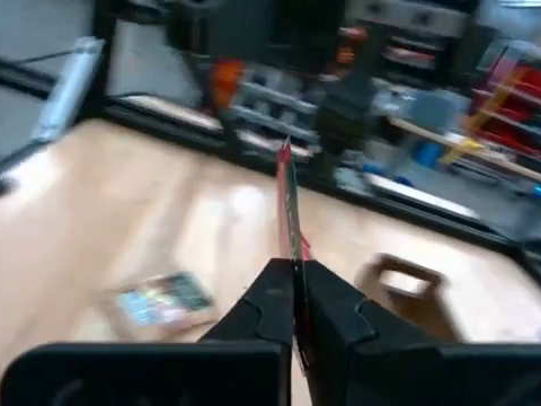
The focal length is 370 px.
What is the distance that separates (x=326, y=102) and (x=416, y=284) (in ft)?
0.906

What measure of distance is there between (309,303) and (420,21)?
13.3cm

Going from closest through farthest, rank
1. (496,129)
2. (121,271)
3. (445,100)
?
(121,271) < (445,100) < (496,129)

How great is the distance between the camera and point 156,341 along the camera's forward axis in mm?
247

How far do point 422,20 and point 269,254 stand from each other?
28.1cm

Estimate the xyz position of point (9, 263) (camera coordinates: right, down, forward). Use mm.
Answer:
(-195, 45, 262)

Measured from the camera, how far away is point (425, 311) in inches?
13.80

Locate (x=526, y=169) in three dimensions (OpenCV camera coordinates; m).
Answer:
(1.569, -0.204, 2.280)

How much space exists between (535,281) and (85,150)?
687 millimetres

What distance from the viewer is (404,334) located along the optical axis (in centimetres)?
6.1

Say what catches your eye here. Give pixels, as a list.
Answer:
- sachet (287, 209)

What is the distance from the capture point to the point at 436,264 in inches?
20.33

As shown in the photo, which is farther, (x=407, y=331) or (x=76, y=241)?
(x=76, y=241)

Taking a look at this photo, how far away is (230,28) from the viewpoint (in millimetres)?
123

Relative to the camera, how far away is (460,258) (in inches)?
22.20

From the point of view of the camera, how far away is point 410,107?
209.5cm

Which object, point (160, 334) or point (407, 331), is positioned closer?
point (407, 331)

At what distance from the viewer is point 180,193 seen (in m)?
0.438
